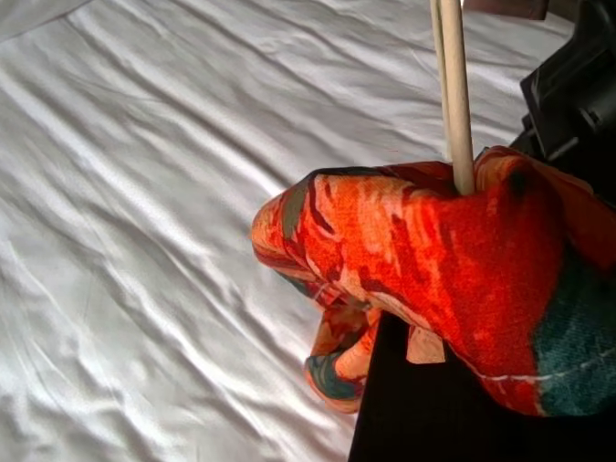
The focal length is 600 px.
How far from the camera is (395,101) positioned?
667 millimetres

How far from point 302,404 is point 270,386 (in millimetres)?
32

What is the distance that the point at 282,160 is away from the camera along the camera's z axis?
642 millimetres

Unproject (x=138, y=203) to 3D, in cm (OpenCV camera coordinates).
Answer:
(-16.9, -2.9, 64.2)

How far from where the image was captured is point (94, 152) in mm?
692

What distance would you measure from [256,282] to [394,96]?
0.896 feet

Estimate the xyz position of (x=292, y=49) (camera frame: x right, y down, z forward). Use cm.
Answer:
(-1.8, -22.7, 74.8)

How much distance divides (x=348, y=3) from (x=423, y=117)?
0.787 feet

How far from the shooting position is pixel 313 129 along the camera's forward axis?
66.2 cm

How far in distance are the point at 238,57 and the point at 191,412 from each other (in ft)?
1.438

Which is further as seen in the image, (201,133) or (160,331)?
(201,133)

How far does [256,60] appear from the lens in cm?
74.7

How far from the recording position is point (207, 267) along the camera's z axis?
0.584m

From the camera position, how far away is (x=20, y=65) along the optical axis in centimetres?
80.1

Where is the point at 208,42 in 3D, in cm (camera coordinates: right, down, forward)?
(-12.4, -24.2, 78.2)

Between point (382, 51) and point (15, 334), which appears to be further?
point (382, 51)

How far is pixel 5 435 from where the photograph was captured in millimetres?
528

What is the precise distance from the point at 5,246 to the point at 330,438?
381 millimetres

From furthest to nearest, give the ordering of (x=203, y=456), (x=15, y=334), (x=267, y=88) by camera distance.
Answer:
(x=267, y=88) > (x=15, y=334) > (x=203, y=456)

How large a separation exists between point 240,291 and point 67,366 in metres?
0.154

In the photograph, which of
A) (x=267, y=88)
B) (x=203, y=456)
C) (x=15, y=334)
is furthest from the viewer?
(x=267, y=88)

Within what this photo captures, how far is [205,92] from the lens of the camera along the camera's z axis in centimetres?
72.6
